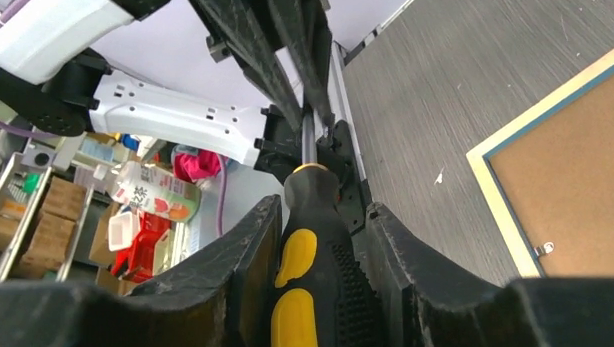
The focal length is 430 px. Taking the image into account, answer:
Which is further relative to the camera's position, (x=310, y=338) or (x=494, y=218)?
(x=494, y=218)

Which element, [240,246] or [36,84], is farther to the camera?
[36,84]

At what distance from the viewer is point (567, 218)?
350 millimetres

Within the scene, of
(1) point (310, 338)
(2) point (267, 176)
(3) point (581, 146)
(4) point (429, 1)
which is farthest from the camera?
(2) point (267, 176)

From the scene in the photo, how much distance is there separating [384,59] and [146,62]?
0.45 meters

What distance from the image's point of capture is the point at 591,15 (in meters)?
0.41

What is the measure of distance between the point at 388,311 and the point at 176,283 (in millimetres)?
45

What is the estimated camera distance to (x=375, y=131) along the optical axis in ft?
2.02

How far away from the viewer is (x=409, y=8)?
0.66 metres

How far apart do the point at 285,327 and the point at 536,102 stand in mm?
413

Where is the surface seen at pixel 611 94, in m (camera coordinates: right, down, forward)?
(0.265, -0.069, 0.356)

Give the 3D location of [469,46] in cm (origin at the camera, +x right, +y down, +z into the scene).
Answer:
(20.6, -16.0, 52.8)

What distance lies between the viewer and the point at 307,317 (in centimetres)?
10.3

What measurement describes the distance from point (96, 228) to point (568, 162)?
4.27m

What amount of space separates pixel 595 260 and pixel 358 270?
0.29 m

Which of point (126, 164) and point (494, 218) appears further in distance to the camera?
point (126, 164)

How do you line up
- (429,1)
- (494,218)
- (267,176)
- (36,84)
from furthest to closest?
1. (267,176)
2. (429,1)
3. (36,84)
4. (494,218)

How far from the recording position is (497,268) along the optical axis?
0.39m

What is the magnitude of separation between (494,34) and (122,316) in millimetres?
551

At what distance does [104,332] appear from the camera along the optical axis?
0.04 m

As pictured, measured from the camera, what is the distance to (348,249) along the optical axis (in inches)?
4.91

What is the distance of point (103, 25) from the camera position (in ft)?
1.21

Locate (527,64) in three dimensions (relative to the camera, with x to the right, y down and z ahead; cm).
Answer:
(23.9, -11.8, 44.8)
